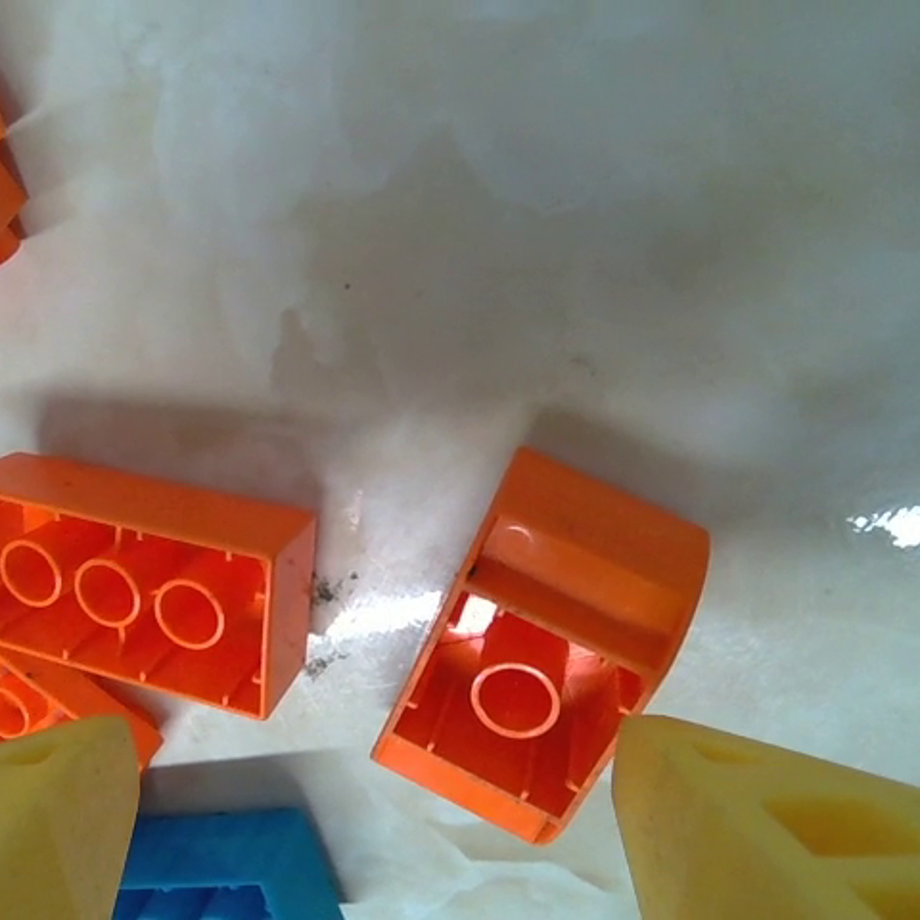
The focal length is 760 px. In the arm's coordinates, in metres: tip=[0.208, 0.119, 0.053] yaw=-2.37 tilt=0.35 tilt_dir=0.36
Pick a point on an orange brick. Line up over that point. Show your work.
Orange brick: at (568, 608)
Where the gripper would land: (423, 654)
Error right in the picture ~ 0.021 m
Error up in the picture ~ 0.010 m
Picture right, in the arm's axes = (cos(yaw), sin(yaw)) = (cos(-2.37), sin(-2.37)) = (-0.717, -0.697)
Picture up, in the arm's axes = (-sin(yaw), cos(yaw)) = (0.697, -0.717)
Move = error right * picture right + error up * picture up = 0.021 * (-0.717, -0.697) + 0.010 * (0.697, -0.717) = (-0.008, -0.022) m
Goal = tip + move = (0.208, 0.119) + (-0.008, -0.022) = (0.200, 0.097) m
Distance to move = sqrt((-0.008)**2 + (-0.022)**2) = 0.023 m
Lined up already (within 0.02 m)? 0.023 >= 0.02, so no
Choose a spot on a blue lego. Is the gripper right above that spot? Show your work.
Blue lego: at (257, 863)
Where the gripper would land: (423, 654)
Error right in the picture ~ -0.032 m
Error up in the picture ~ -0.055 m
Picture right, in the arm's axes = (cos(yaw), sin(yaw)) = (cos(-2.37), sin(-2.37)) = (-0.717, -0.697)
Picture up, in the arm's axes = (-sin(yaw), cos(yaw)) = (0.697, -0.717)
Move = error right * picture right + error up * picture up = -0.032 * (-0.717, -0.697) + (-0.055) * (0.697, -0.717) = (-0.015, 0.062) m
Goal = tip + move = (0.208, 0.119) + (-0.015, 0.062) = (0.193, 0.181) m
Distance to move = sqrt((-0.015)**2 + 0.062**2) = 0.064 m
Lined up (within 0.02 m)? 0.064 >= 0.02, so no
